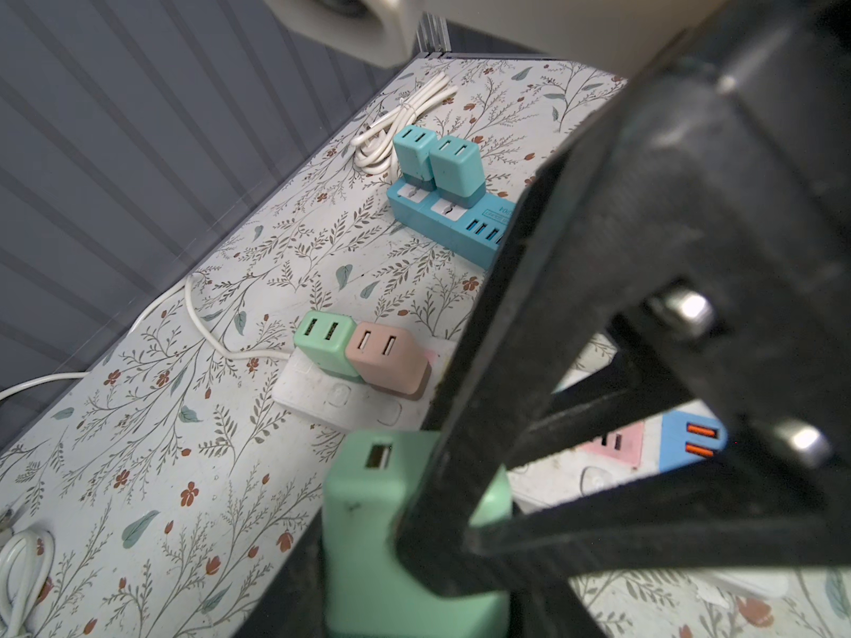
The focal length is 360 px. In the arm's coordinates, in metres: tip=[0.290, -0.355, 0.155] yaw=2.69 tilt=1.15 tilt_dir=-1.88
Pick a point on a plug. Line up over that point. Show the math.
Plug: pixel (380, 513)
Spot straight below the gripper: (413, 526)
Error right in the picture ≈ 0.001 m
Error up in the picture ≈ -0.002 m
Picture right, in the arm's axes = (cos(yaw), sin(yaw)) = (cos(2.69), sin(2.69)) = (-0.900, 0.436)
Picture up, in the arm's axes = (-sin(yaw), cos(yaw)) = (-0.436, -0.900)
Move = error right * picture right + error up * picture up = 0.001 * (-0.900, 0.436) + (-0.002) * (-0.436, -0.900) = (0.000, 0.002) m
Goal = tip + move = (0.290, -0.355) + (0.000, 0.002) = (0.290, -0.353) m
Length of the move = sqrt(0.000^2 + 0.002^2) = 0.002 m
Already lined up (within 0.02 m)? 0.002 < 0.02, so yes
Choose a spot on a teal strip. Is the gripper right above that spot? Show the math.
Teal strip: pixel (447, 221)
Spot straight below the gripper: (413, 526)
Error right in the picture ≈ -0.001 m
Error up in the picture ≈ 0.242 m
Picture right, in the arm's axes = (cos(yaw), sin(yaw)) = (cos(2.69), sin(2.69)) = (-0.900, 0.436)
Picture up, in the arm's axes = (-sin(yaw), cos(yaw)) = (-0.436, -0.900)
Move = error right * picture right + error up * picture up = -0.001 * (-0.900, 0.436) + 0.242 * (-0.436, -0.900) = (-0.105, -0.218) m
Goal = tip + move = (0.290, -0.355) + (-0.105, -0.218) = (0.185, -0.573) m
Length of the move = sqrt((-0.105)^2 + (-0.218)^2) = 0.242 m
Lined up (within 0.02 m)? 0.242 >= 0.02, so no
